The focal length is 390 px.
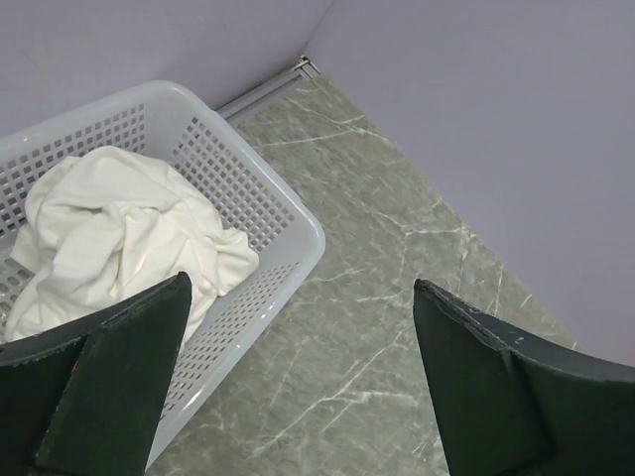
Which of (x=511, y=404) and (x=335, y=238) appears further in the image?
(x=335, y=238)

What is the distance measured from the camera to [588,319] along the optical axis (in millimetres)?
782

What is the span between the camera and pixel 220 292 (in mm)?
445

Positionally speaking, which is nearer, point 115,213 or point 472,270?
point 115,213

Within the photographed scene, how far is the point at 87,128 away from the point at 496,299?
712 mm

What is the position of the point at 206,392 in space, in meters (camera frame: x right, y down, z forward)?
(-0.089, 0.124, 0.315)

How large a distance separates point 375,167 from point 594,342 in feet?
1.963

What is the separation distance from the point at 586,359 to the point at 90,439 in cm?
10.7

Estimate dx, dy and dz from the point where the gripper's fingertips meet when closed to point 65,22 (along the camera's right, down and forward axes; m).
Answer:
(-0.174, -0.175, 0.128)

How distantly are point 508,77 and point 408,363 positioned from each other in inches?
18.50

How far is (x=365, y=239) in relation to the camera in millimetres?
626

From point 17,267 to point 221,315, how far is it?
0.202 meters

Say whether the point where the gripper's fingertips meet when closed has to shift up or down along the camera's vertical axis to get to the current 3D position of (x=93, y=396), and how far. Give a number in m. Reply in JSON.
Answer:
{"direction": "down", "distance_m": 0.017}

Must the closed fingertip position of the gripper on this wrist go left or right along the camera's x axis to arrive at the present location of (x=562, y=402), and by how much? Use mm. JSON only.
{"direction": "right", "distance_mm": 43}

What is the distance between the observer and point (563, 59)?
557mm

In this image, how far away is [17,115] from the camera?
0.307 m

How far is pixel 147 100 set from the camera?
1.335 feet

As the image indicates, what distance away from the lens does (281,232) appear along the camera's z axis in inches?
18.31

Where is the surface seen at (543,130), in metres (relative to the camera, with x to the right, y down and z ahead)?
(0.368, -0.179, 0.624)

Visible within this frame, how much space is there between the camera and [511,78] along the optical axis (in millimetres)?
605

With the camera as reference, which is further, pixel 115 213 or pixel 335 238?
pixel 335 238

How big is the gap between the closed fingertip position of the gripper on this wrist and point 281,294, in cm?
24.2

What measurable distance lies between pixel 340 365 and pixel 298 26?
0.535 meters

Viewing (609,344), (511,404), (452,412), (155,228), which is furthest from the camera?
(609,344)

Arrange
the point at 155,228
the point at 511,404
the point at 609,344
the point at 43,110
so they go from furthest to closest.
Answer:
the point at 609,344
the point at 155,228
the point at 43,110
the point at 511,404

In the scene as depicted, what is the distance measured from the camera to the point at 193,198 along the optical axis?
1.458 ft

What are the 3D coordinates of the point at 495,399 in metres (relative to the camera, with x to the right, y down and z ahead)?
(0.038, 0.033, 0.081)
